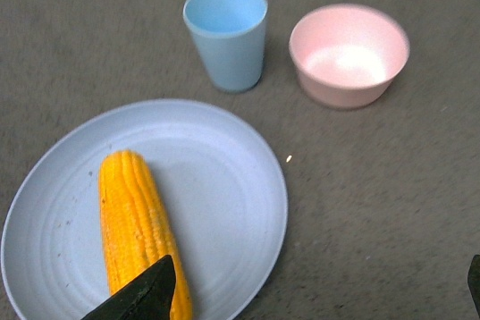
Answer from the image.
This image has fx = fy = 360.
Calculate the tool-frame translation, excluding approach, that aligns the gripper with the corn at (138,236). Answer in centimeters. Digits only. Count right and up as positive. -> [-11.5, -8.9]
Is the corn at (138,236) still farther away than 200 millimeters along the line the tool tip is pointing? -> no
